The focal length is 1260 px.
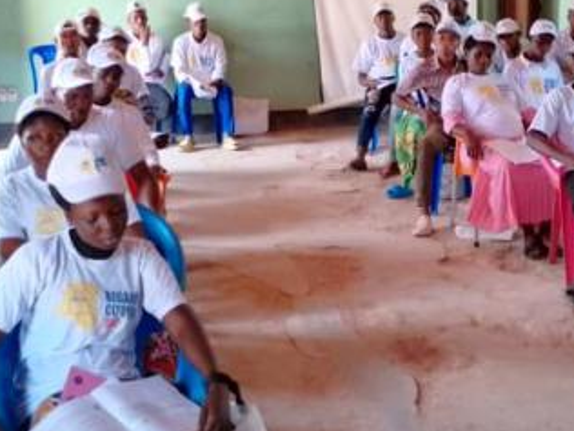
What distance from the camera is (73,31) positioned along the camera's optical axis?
29.9ft

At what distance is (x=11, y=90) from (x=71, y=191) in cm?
830

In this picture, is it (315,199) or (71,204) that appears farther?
(315,199)

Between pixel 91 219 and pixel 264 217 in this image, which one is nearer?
pixel 91 219

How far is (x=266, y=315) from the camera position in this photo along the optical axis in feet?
19.1

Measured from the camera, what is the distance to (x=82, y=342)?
10.7 feet

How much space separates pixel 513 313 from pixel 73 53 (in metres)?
4.32

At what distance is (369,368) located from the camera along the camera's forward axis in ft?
16.6

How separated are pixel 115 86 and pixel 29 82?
16.5 feet

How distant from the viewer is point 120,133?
5560mm

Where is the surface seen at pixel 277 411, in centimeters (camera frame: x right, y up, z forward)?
(-4, -72, 462)

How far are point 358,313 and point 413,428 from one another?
1.39 meters

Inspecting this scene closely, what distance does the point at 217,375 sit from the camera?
123 inches

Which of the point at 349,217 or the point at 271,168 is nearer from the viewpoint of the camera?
the point at 349,217

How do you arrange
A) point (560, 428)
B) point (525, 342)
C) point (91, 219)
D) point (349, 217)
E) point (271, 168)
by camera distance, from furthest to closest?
point (271, 168)
point (349, 217)
point (525, 342)
point (560, 428)
point (91, 219)

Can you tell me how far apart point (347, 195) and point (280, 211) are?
0.64 metres

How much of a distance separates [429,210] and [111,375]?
4408 millimetres

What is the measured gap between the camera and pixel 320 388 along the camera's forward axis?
4.87 m

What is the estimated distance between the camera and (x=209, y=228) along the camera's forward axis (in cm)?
765

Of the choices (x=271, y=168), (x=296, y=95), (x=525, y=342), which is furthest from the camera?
(x=296, y=95)

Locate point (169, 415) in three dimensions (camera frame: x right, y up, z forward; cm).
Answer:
(-29, -49, 311)

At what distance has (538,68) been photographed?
799 centimetres

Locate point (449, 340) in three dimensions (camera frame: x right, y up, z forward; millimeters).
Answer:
(694, -535, 5371)
